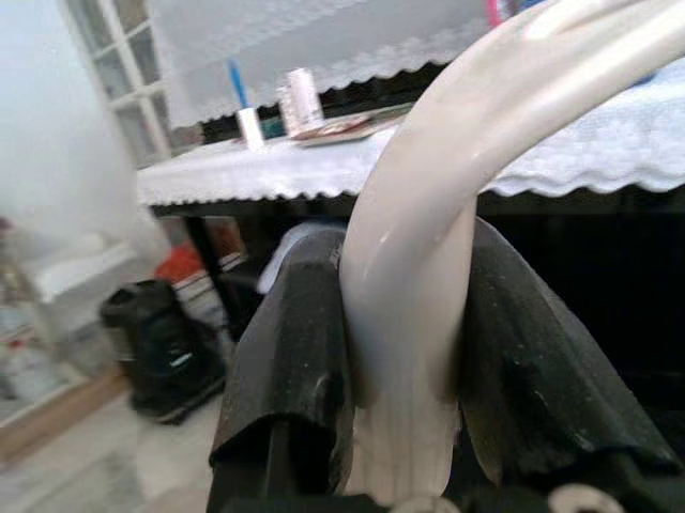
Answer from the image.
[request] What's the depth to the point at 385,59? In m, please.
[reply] 1.019 m or so.
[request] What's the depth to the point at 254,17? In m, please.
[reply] 1.166 m or so.
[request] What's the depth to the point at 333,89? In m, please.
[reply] 1.126 m or so.
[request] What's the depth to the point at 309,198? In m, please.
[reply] 0.911 m or so.
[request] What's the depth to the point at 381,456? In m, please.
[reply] 0.083 m or so.
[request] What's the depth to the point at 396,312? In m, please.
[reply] 0.064 m or so.
